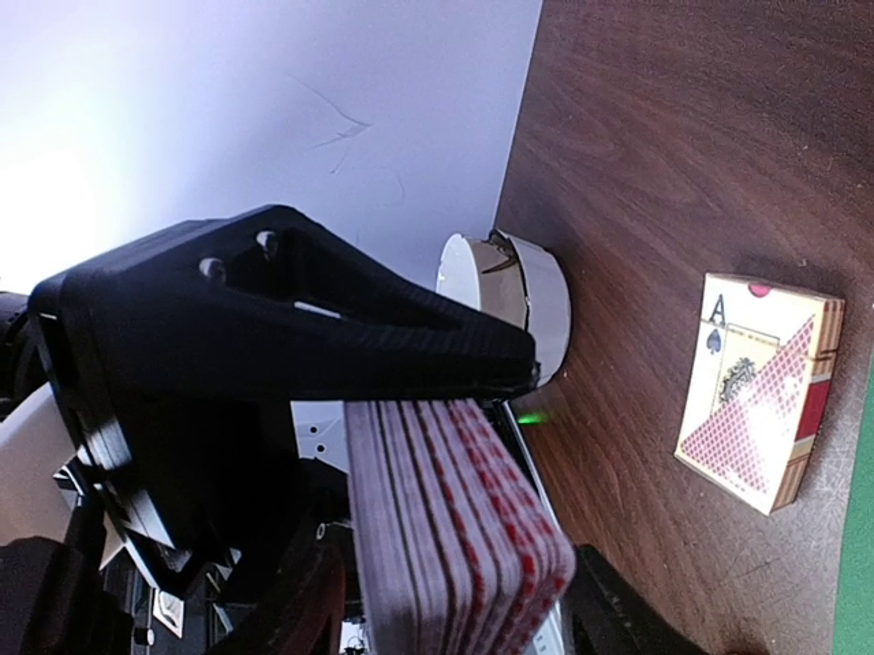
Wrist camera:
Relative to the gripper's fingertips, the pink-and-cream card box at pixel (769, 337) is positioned 12.7 centimetres right, 2.0 centimetres up and 7.6 centimetres forward.
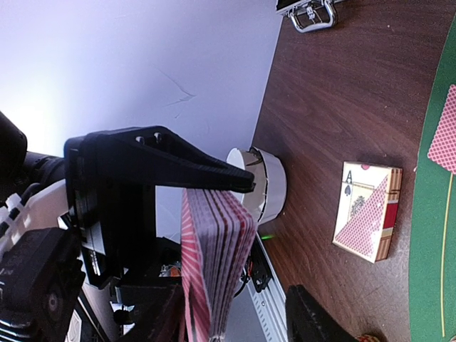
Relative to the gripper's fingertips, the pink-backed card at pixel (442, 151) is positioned 16.1 centimetres right, 4.5 centimetres up and 6.9 centimetres forward.
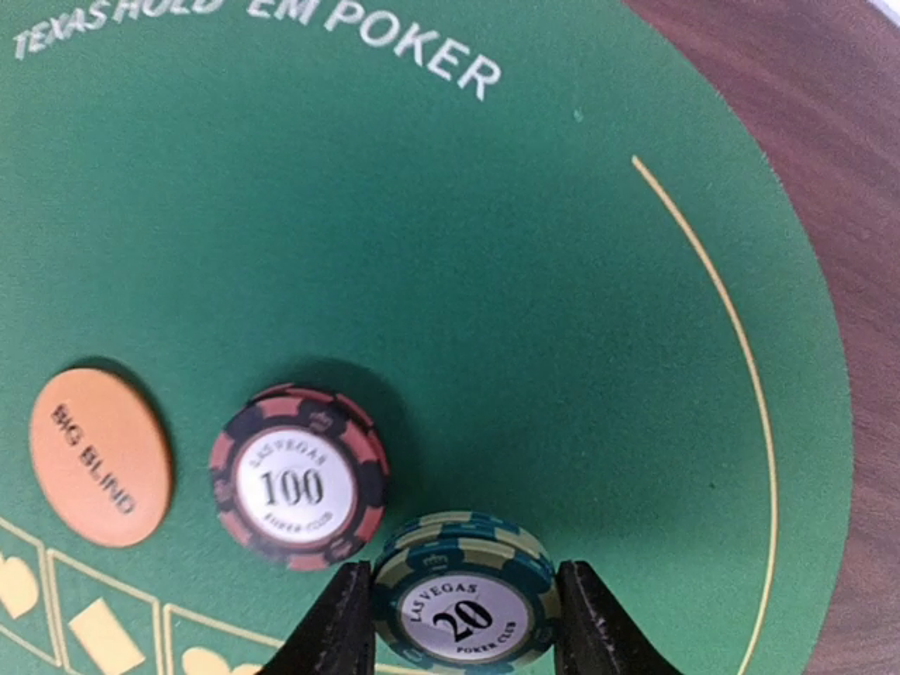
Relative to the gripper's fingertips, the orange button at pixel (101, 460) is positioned 9.4 centimetres left, 1.8 centimetres up and 1.3 centimetres forward.
